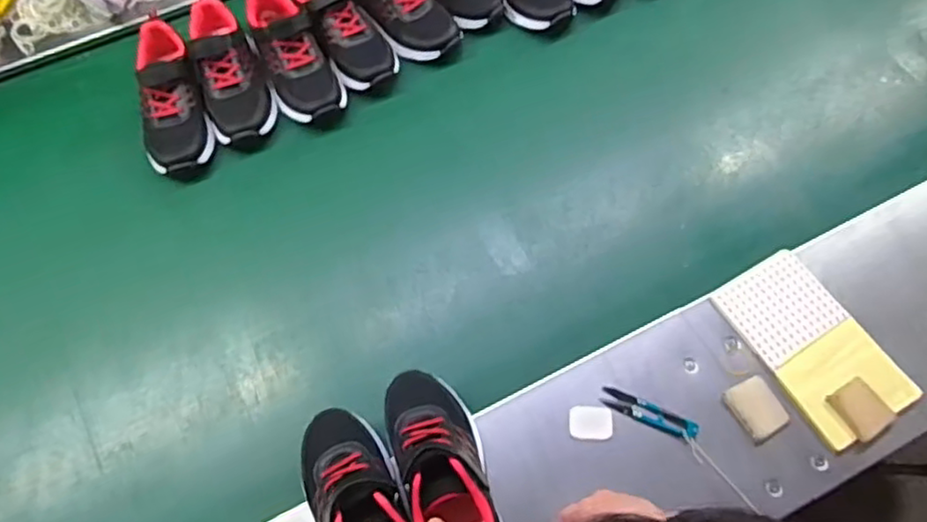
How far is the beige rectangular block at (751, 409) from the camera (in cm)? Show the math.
Opposite edges: (736, 384), (773, 434)
True size ≈ 6.9 cm
Size in pixels = sqrt((773 - 736)^2 + (434 - 384)^2) = 62 px
Focal length ≈ 660 px
Depth = focal length * true size / size in pixels = 660 * 6.9 / 62 = 73.5 cm
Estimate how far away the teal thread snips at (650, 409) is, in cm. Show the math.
Opposite edges: (602, 390), (698, 433)
True size ≈ 11.5 cm
Size in pixels = sqrt((698 - 602)^2 + (433 - 390)^2) = 105 px
Depth = focal length * true size / size in pixels = 660 * 11.5 / 105 = 72.3 cm
